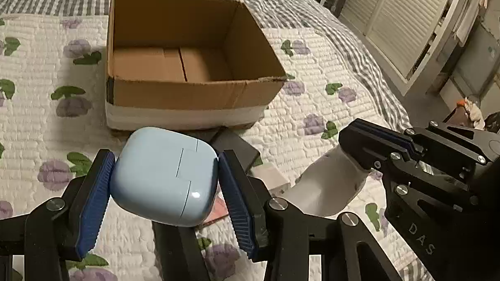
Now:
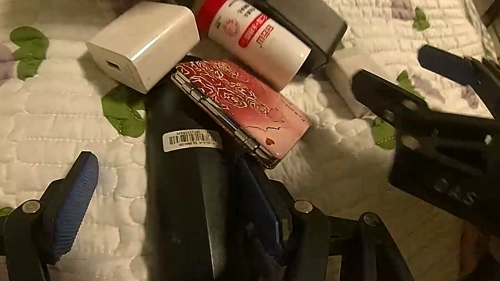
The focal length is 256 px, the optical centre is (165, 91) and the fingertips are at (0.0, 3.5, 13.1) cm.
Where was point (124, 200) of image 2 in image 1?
[144, 242]
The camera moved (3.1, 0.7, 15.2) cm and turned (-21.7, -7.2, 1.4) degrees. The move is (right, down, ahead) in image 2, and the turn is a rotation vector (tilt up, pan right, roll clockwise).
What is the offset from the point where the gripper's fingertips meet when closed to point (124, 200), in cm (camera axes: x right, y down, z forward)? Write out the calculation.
In image 1: (144, 242)
Lens distortion: too large to triangulate
Depth ≈ 11.1 cm
Right of the camera ≈ -1.9 cm
Down from the camera ≈ 5.1 cm
From the fingertips = (right, down, depth) − fingertips = (-1.9, 5.1, 11.1) − (0.0, 3.5, 13.1) = (-1.9, 1.6, -2.0) cm
Is that point where the fingertips would close? maybe
